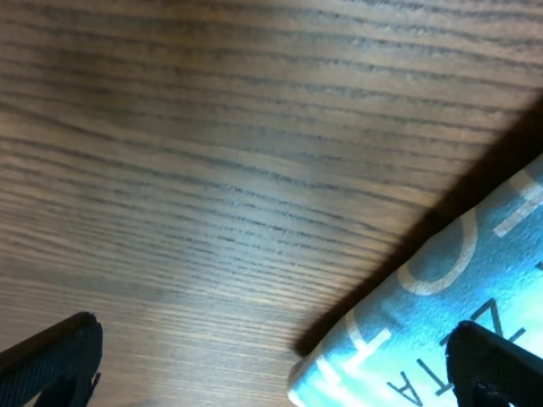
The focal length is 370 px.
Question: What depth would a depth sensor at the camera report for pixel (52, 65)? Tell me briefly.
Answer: Roughly 11.3 centimeters from the viewpoint.

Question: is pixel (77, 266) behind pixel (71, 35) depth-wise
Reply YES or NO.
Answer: YES.

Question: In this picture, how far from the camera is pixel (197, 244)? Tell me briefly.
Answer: It's about 15.2 centimeters away.

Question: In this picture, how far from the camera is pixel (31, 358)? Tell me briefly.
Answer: I'd estimate 7.0 centimeters.

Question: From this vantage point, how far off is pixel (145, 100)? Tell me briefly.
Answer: Roughly 12.0 centimeters.

